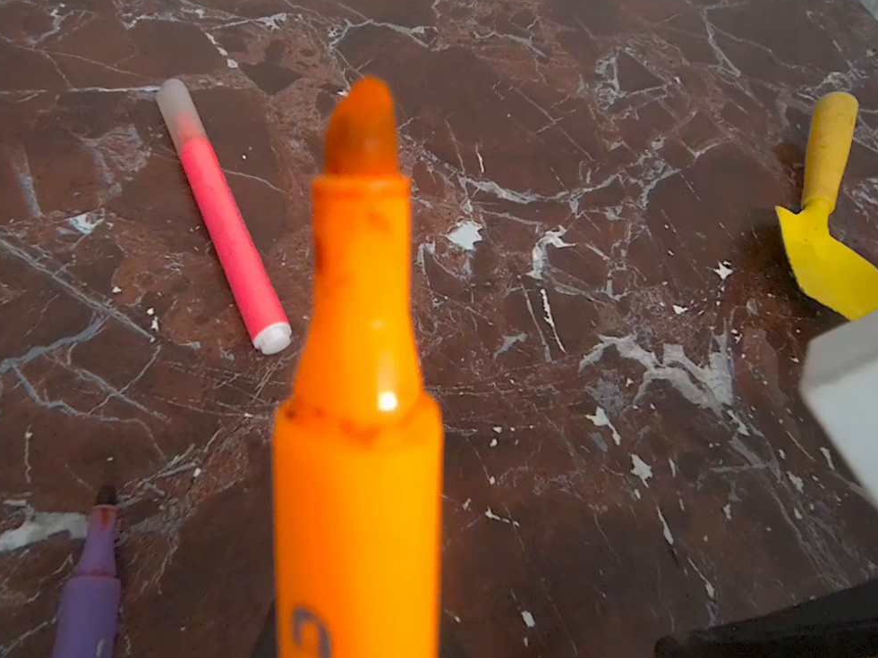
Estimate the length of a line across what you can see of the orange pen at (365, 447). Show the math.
True size ≈ 1.4 cm
Edges: (273, 447), (441, 447)
Size in pixels = 441 − 273 = 168 px
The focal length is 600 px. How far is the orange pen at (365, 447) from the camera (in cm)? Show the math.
Distance = focal length × true size / size in pixels = 600 × 1.4 / 168 = 5.0 cm
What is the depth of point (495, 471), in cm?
23.7
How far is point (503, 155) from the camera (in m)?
0.339
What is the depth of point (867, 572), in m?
0.259
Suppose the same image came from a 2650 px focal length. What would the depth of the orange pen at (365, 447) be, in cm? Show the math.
Distance = focal length × true size / size in pixels = 2650 × 1.4 / 168 = 22.1 cm
